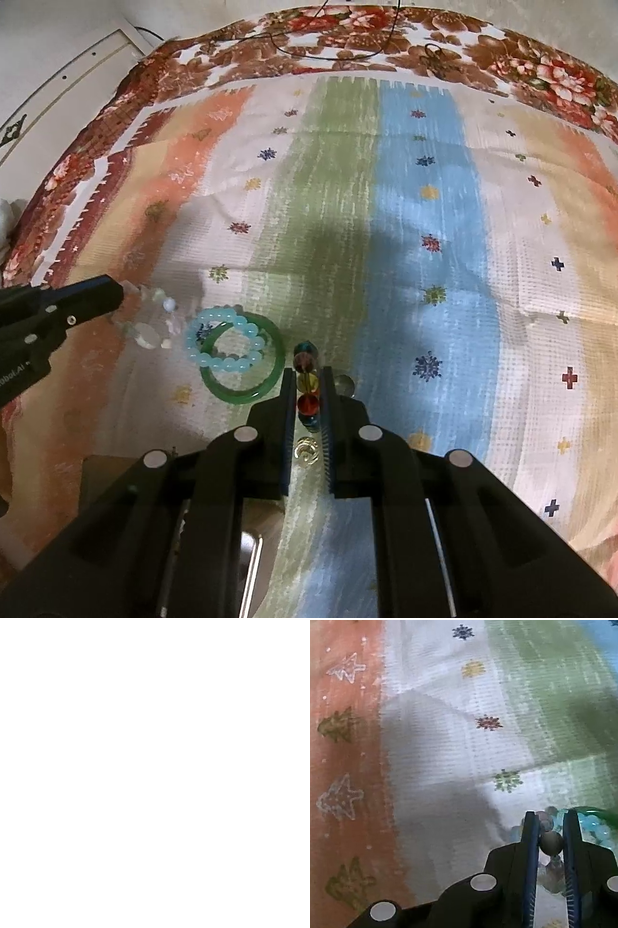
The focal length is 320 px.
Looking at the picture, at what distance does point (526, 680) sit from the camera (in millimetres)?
287

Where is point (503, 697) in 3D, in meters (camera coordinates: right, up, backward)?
(0.034, 0.068, -0.280)

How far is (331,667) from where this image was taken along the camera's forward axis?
30.3cm

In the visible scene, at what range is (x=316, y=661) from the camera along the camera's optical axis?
0.308 meters

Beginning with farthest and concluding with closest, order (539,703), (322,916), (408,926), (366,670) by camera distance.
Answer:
(366,670) → (539,703) → (322,916) → (408,926)

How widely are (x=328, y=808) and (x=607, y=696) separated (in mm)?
266

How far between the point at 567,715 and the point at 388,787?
164 millimetres

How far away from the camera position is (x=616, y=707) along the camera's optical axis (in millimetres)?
272

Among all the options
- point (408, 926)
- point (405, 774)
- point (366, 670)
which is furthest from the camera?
point (366, 670)

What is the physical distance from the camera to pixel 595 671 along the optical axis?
291 mm

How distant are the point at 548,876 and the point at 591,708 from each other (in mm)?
157

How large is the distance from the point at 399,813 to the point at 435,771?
0.043 meters

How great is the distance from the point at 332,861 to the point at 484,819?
0.120 m

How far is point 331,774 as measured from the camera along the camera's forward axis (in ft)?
0.830

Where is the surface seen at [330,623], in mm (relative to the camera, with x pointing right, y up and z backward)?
(-170, 169, -334)

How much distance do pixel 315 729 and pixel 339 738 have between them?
0.097 ft

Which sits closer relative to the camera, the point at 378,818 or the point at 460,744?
the point at 378,818

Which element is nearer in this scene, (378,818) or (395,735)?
(378,818)

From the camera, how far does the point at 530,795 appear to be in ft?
0.781

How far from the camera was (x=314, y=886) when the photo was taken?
0.701ft

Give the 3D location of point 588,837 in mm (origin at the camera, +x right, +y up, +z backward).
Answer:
(90, -48, -222)

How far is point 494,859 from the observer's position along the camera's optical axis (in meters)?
0.098
